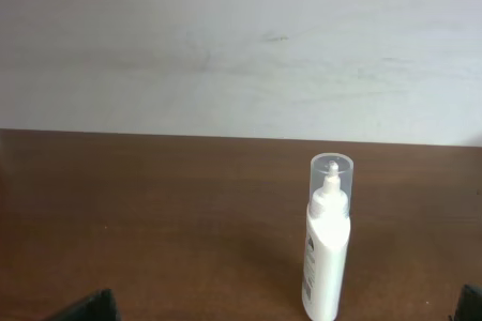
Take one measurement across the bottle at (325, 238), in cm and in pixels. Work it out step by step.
Physical size ≈ 3.0 cm
Endpoints: (306, 238), (349, 240)
Size in the image = √((349 − 306)² + (240 − 238)²) = 43 px
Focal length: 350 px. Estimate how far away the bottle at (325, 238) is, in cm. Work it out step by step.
Depth = focal length × physical size / size in the image = 350 × 3.0 / 43 = 24.4 cm
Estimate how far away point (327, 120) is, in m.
0.61
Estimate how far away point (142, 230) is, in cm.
38.9
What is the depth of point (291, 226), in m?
0.41
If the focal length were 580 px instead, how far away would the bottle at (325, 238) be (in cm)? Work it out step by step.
Depth = focal length × physical size / size in the image = 580 × 3.0 / 43 = 40.5 cm
